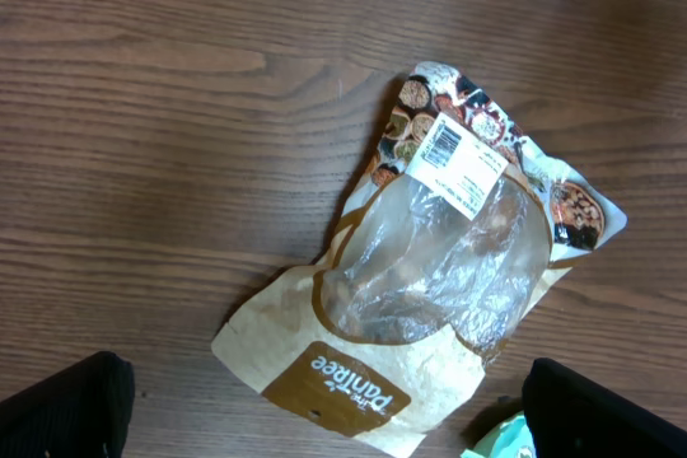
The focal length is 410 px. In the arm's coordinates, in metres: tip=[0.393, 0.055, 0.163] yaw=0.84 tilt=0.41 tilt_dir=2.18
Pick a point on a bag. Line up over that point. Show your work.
Bag: pixel (364, 341)
Where the gripper would land: (296, 269)
Gap right in the picture ≈ 0.036 m
Gap up in the picture ≈ -0.032 m
Picture right, in the arm's axes = (cos(yaw), sin(yaw)) = (cos(0.84), sin(0.84)) = (0.667, 0.745)
Picture up, in the arm's axes = (-sin(yaw), cos(yaw)) = (-0.745, 0.667)
Move = gap right · picture right + gap up · picture up = 0.036 · (0.667, 0.745) + (-0.032) · (-0.745, 0.667) = (0.048, 0.005) m
New position = tip + move = (0.393, 0.055) + (0.048, 0.005) = (0.441, 0.060) m
Distance to move = √(0.048² + 0.005²) = 0.048 m
Lined up before the move (within 0.02 m)? 0.048 ≥ 0.02, so no
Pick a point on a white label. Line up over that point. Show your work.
White label: pixel (457, 166)
Where the gripper would land: (296, 269)
Gap right in the picture ≈ 0.082 m
Gap up in the picture ≈ 0.061 m
Picture right, in the arm's axes = (cos(yaw), sin(yaw)) = (cos(0.84), sin(0.84)) = (0.667, 0.745)
Picture up, in the arm's axes = (-sin(yaw), cos(yaw)) = (-0.745, 0.667)
Move = gap right · picture right + gap up · picture up = 0.082 · (0.667, 0.745) + 0.061 · (-0.745, 0.667) = (0.009, 0.102) m
New position = tip + move = (0.393, 0.055) + (0.009, 0.102) = (0.402, 0.157) m
Distance to move = √(0.009² + 0.102²) = 0.102 m
Lined up before the move (within 0.02 m)? 0.102 ≥ 0.02, so no
